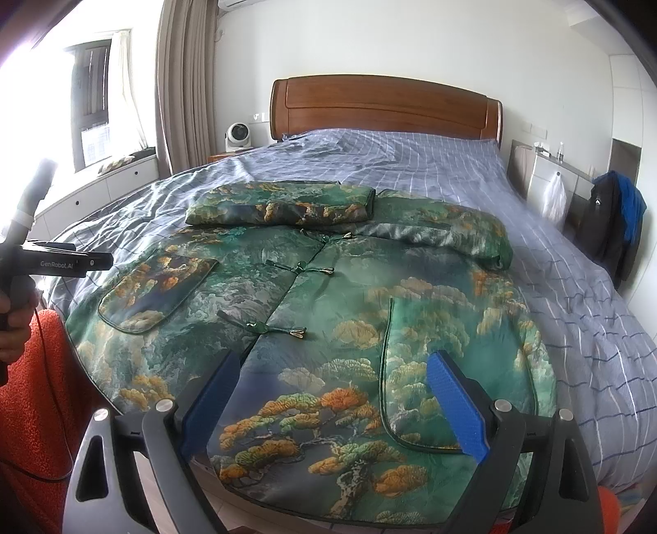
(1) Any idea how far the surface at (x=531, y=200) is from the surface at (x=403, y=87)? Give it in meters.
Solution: They're about 1.22 m apart.
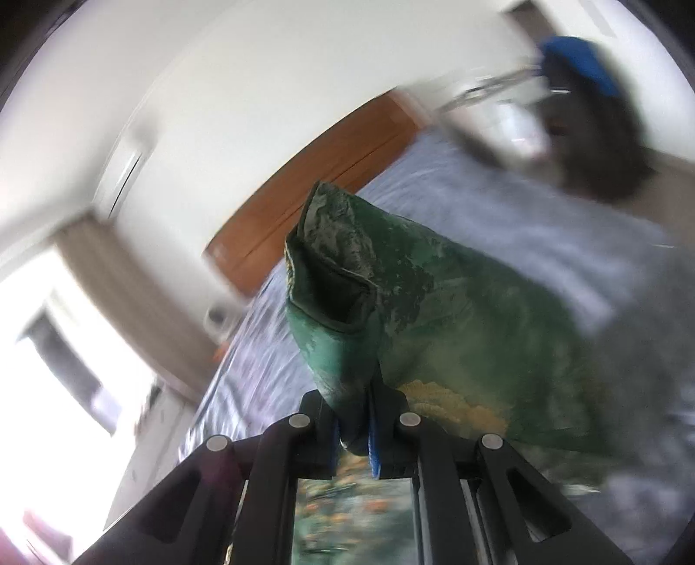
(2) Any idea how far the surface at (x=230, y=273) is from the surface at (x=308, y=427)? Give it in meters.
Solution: They're about 2.08 m apart.
